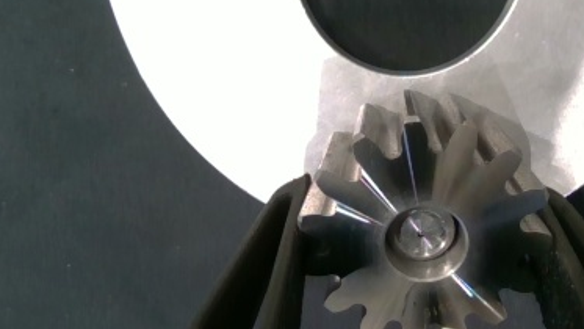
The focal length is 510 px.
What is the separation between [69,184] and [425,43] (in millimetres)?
108

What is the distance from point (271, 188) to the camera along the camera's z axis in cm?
13.9

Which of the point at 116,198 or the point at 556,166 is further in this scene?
the point at 116,198

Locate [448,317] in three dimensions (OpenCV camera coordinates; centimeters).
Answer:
(3.4, 3.3, 10.4)

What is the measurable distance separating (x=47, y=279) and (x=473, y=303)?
0.441ft

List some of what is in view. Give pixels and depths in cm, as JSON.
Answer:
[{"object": "larger gear", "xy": [420, 240], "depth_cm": 10.4}, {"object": "plate", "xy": [188, 69], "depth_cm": 13.5}]

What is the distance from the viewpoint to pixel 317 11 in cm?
12.8

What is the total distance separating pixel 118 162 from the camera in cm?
15.2

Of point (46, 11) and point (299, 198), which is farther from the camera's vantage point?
point (46, 11)

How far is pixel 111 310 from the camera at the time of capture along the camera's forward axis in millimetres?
171

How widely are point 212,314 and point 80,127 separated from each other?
3.47 inches

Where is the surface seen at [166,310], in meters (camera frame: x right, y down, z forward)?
(-0.039, 0.047, 0.166)

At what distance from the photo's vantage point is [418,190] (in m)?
0.099

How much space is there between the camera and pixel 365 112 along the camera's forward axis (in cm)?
12.0

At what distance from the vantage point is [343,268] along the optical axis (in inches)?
4.18

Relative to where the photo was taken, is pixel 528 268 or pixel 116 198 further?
pixel 116 198

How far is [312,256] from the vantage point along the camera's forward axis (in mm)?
106

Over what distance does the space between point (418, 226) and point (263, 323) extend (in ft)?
0.133
